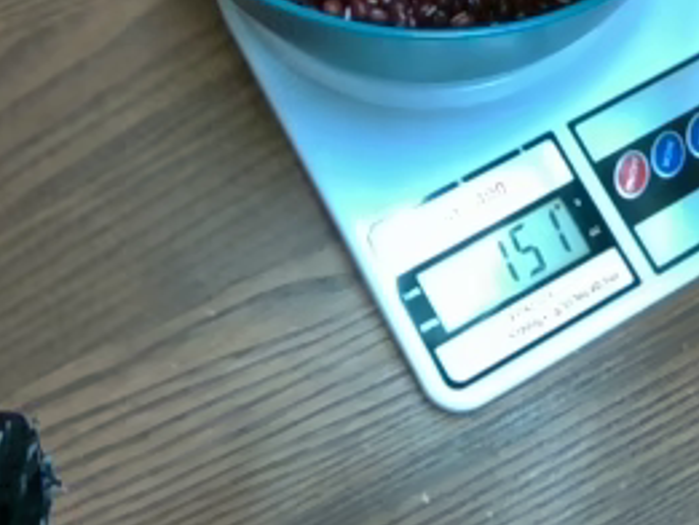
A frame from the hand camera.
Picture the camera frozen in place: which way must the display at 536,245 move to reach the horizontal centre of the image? left
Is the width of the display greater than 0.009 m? yes
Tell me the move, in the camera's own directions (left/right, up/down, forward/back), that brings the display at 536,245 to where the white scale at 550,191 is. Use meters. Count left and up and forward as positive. (-0.005, 0.016, 0.005)
